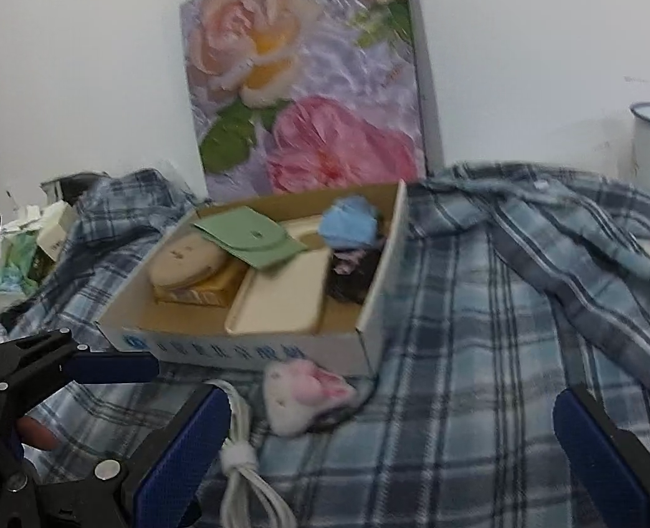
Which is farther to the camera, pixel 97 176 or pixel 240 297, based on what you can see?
pixel 97 176

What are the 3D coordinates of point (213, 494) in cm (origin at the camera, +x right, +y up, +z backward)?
(-6.6, -12.3, -17.6)

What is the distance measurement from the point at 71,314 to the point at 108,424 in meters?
0.198

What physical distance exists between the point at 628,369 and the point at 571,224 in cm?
11.8

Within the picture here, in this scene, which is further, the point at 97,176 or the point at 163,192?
the point at 97,176

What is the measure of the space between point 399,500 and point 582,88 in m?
0.426

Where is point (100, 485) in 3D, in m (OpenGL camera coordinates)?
(-0.050, -0.045, -0.061)

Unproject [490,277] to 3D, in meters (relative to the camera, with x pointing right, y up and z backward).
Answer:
(0.118, -0.009, -0.256)

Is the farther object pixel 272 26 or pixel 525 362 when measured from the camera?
pixel 272 26

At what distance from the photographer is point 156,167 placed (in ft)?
1.882

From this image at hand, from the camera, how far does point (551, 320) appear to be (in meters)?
0.208

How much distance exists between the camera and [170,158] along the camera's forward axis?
55.9 centimetres

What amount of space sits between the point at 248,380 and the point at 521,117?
0.382m

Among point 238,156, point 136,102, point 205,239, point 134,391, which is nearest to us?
point 134,391

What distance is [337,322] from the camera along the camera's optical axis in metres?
0.262

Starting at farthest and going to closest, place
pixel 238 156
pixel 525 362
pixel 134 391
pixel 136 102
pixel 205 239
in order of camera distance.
pixel 136 102 → pixel 238 156 → pixel 205 239 → pixel 134 391 → pixel 525 362

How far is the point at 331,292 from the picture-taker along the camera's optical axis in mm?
278

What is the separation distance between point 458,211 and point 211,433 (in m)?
0.279

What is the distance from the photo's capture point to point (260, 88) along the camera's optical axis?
0.402 meters

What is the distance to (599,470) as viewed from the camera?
6.4 cm

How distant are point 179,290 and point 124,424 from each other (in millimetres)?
126

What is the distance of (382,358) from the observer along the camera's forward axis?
0.224 m

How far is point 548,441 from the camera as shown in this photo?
0.144 metres
